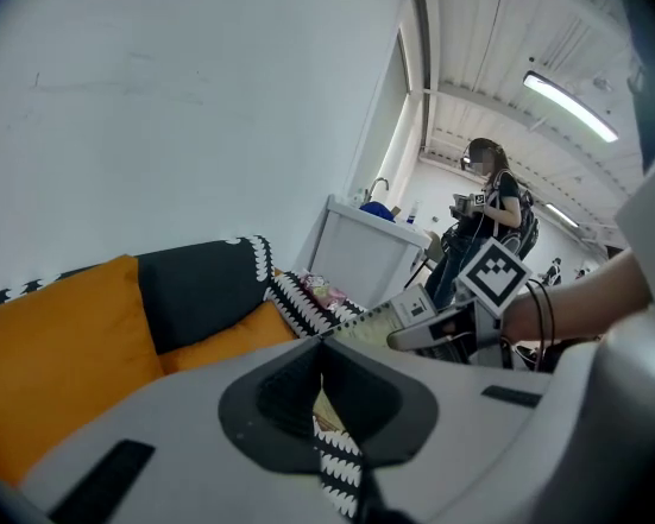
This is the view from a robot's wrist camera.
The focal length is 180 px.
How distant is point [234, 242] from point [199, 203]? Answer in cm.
approx 13.4 centimetres

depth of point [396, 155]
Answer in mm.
2355 millimetres.

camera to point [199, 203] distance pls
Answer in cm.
32.0 centimetres.

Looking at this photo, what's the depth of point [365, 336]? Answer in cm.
The depth is 26.5 centimetres.

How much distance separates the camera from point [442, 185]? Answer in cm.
Its depth is about 386.6 centimetres.

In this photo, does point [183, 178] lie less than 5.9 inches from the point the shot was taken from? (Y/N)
N

